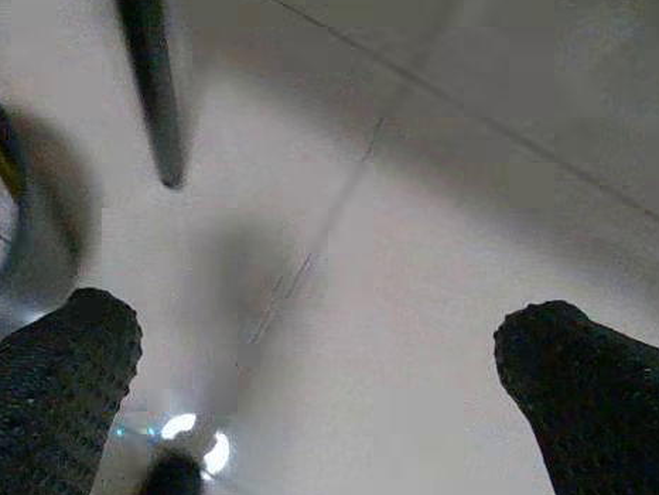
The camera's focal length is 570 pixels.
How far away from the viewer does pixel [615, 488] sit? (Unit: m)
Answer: About 0.075 metres.
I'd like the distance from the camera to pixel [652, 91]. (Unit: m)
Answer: That's 0.911 metres.
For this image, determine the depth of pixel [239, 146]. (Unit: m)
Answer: I'd estimate 0.677 metres.
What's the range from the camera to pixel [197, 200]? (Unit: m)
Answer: Pixel [197, 200] sits about 0.656 metres away.
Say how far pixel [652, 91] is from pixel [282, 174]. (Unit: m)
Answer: They're about 0.600 metres apart.
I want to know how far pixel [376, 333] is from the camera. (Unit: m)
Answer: Approximately 0.664 metres.
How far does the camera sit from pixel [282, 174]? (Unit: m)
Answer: Maybe 0.680 metres.
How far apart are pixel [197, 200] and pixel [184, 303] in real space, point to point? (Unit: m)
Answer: Around 0.119 metres.
